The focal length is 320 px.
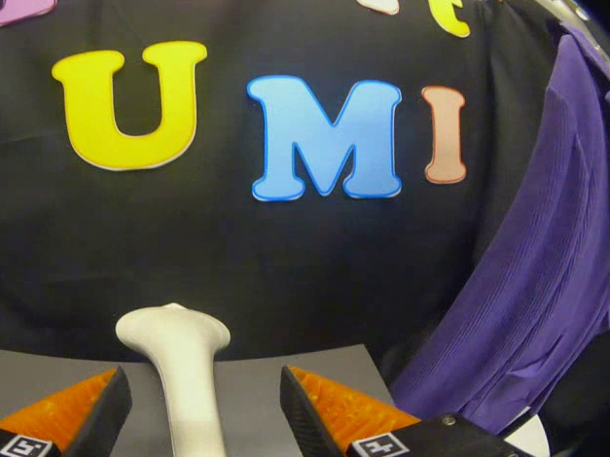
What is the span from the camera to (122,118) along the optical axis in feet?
1.688

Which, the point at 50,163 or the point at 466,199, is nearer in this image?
the point at 50,163

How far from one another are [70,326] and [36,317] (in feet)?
0.324

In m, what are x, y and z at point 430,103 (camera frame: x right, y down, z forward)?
(0.339, -0.346, 0.702)

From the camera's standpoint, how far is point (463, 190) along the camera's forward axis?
0.824 meters

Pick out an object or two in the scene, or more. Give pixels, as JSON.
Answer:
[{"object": "purple garment", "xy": [556, 264]}, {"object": "white garment steamer", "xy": [188, 403]}]

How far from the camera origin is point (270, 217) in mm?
704

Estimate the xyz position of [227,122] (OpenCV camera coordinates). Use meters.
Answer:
(-0.145, -0.249, 0.599)

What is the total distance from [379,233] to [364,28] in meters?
0.572

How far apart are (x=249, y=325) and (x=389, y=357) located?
0.549 metres

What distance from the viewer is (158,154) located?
0.570 m

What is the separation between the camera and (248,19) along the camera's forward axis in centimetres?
52.8

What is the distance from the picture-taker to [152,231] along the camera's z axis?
0.619 m

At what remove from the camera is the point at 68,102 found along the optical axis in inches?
17.62

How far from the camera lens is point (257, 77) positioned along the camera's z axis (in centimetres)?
58.5

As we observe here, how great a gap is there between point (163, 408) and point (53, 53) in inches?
28.04

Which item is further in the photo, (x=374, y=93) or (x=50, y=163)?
(x=374, y=93)
